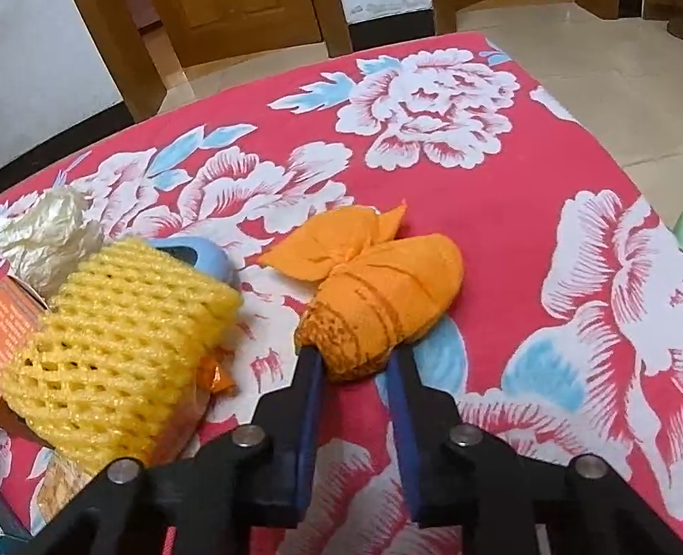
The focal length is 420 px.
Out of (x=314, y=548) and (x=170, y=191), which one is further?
(x=170, y=191)

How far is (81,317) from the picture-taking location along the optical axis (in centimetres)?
11.4

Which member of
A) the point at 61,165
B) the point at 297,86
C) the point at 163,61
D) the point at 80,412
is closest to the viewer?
the point at 80,412

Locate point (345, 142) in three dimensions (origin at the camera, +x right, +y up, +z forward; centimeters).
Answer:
(0.2, 7.0, 21.1)

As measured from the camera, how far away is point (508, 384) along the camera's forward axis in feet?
0.392

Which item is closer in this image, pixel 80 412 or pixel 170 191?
pixel 80 412

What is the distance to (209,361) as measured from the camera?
0.129 meters

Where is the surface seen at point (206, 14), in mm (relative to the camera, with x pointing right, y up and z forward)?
(-646, 1215, 1595)

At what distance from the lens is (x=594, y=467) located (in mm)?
65

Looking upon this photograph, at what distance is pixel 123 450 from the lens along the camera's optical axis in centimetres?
9.7

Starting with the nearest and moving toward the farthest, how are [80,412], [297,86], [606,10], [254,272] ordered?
[80,412]
[254,272]
[297,86]
[606,10]

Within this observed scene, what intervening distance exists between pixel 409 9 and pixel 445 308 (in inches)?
65.46

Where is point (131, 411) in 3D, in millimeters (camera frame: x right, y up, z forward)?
(-58, -38, 101)

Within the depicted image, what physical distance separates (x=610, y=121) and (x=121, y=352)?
130.0cm

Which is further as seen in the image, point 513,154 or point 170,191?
point 170,191

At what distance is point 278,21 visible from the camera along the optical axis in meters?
1.578

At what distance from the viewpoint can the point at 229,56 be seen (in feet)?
5.803

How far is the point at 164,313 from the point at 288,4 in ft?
5.954

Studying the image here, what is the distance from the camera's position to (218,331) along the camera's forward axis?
0.132m

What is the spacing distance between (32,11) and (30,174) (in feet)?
2.824

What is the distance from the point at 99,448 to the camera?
93mm

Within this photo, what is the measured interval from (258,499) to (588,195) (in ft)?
0.550

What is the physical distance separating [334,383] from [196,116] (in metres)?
0.230
